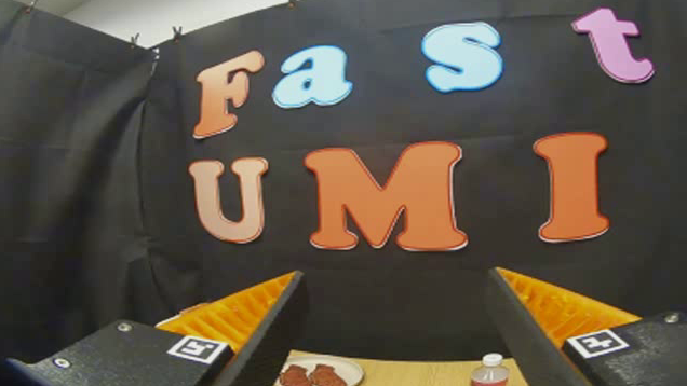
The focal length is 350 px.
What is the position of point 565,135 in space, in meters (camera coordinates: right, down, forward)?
(0.426, -0.119, 0.578)

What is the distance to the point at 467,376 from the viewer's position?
2.096 ft

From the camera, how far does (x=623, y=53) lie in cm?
51.7

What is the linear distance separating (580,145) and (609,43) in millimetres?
279

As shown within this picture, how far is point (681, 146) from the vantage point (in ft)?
1.569

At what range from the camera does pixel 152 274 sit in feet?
3.145

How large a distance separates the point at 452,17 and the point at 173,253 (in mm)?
1035

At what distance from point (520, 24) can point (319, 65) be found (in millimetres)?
473

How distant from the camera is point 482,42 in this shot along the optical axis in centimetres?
63.3

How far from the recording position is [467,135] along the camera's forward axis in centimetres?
65.3

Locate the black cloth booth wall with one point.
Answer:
(41, 183)

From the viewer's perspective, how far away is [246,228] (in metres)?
0.855

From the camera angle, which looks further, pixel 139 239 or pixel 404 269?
pixel 139 239

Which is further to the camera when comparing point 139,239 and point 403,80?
point 139,239

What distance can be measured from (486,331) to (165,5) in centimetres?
201.8

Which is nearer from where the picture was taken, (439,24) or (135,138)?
(439,24)

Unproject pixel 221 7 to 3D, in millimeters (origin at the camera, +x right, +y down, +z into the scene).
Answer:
(-586, -940, 1333)

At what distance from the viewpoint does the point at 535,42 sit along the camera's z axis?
1.937 ft
